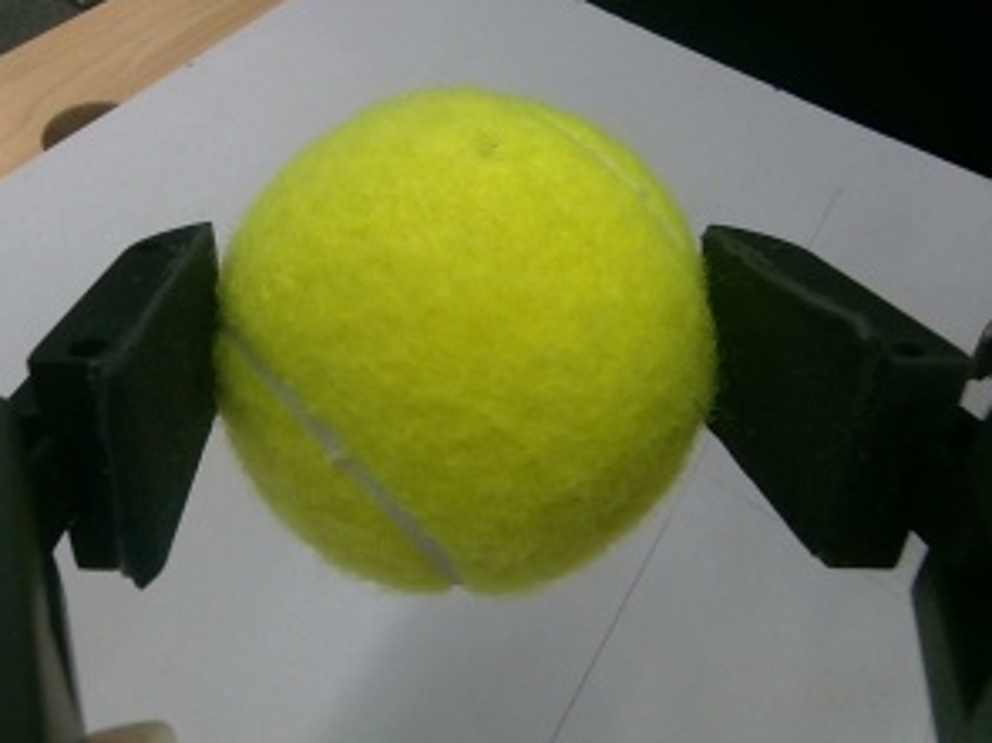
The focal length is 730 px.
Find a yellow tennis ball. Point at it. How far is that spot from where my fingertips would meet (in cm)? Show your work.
Where the fingertips would meet: pixel (441, 307), depth: about 10.8 cm
Yellow tennis ball: pixel (465, 341), depth: about 6.6 cm
Ahead = object depth - fingertip depth = 6.6 - 10.8 = -4.2 cm
Right of the fingertips: about 0.0 cm
Down from the fingertips: about 0.5 cm
Total distance = sqrt(ahead^2 + right^2 + down^2) = sqrt((-4.2)^2 + 0.0^2 + 0.5^2) = 4.2 cm
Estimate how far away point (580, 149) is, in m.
0.074
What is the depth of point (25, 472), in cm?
6.7
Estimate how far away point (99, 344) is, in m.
0.075
